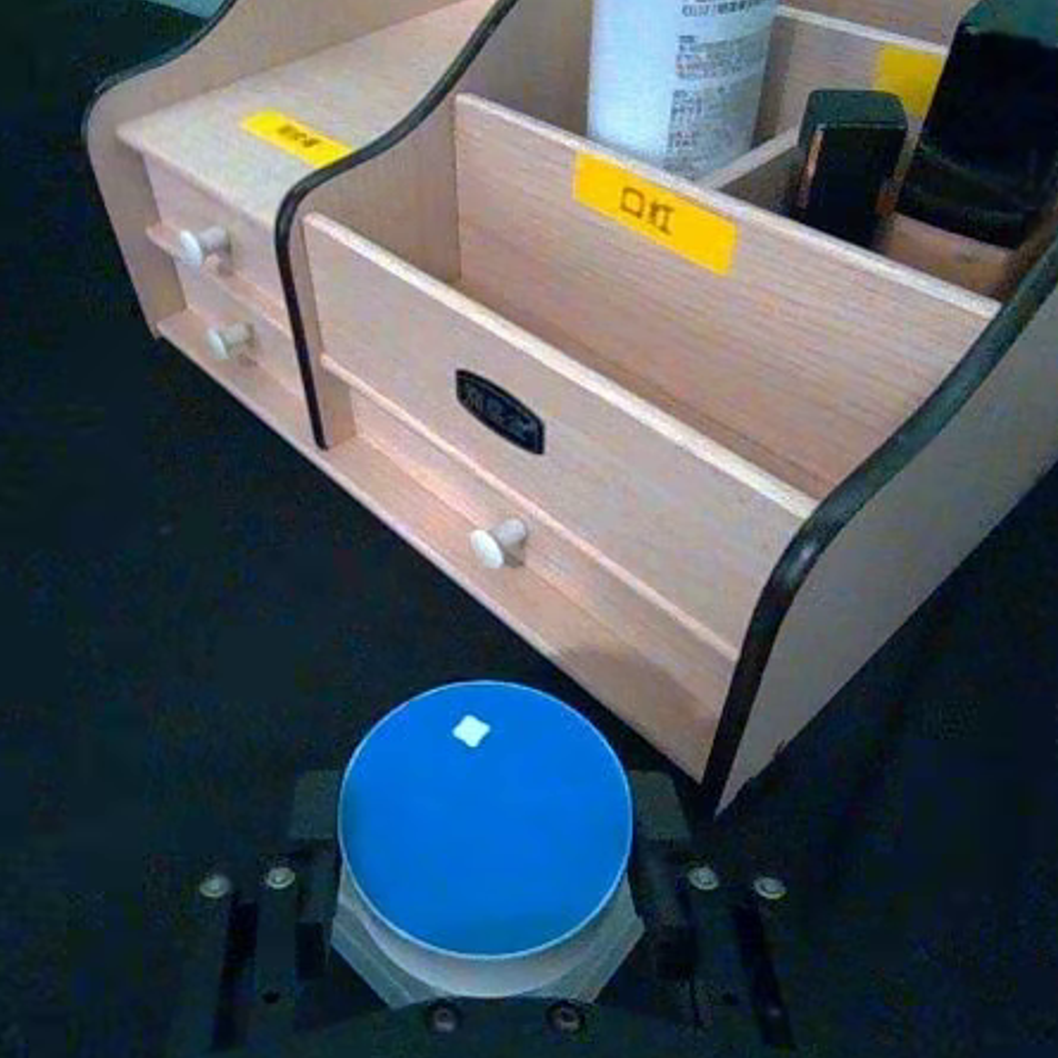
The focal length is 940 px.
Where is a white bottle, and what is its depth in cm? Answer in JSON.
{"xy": [681, 5], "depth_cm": 21.3}
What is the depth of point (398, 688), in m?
0.257
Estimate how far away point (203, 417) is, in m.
0.341
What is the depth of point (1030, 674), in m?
0.242
